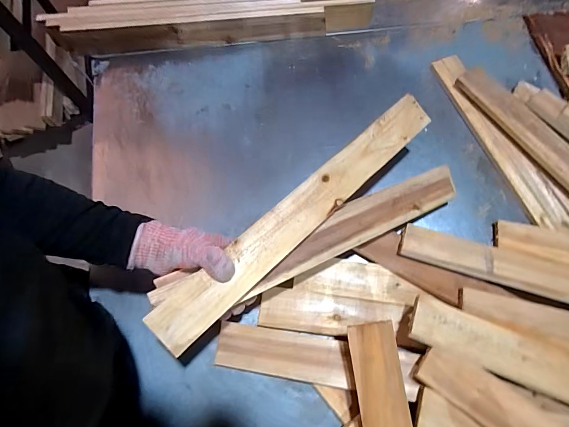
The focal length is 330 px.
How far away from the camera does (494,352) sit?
41.2 cm

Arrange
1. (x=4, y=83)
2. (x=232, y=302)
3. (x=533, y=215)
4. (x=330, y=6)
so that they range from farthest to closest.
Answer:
(x=4, y=83) > (x=330, y=6) > (x=533, y=215) > (x=232, y=302)

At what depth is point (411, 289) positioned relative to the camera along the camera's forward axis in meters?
0.502

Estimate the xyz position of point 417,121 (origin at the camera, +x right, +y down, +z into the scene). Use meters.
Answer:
(0.214, -0.148, 0.510)

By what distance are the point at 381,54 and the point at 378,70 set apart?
0.126 ft

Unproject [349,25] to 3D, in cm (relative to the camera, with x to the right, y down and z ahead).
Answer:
(13.9, -39.5, 68.2)

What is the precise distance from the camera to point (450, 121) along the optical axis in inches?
24.43

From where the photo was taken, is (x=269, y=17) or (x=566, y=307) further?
(x=269, y=17)

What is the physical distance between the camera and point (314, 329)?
1.622 feet

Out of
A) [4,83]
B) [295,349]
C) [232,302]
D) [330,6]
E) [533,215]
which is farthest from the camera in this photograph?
[4,83]

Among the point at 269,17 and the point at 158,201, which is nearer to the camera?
the point at 158,201

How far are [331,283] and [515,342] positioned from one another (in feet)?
0.862

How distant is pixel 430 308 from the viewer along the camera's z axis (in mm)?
437

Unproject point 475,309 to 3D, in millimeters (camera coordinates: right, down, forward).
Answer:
(277, 139, 454)

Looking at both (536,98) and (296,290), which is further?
(536,98)

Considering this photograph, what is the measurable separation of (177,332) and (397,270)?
1.083 ft

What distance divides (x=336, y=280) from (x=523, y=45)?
0.653 m

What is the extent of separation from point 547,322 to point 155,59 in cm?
83.5

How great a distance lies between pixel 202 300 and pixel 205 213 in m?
0.220

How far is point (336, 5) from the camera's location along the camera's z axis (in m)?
0.657

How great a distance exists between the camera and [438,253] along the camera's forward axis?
49.0 centimetres

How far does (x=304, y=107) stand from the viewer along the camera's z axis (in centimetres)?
64.6

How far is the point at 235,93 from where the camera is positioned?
2.153ft
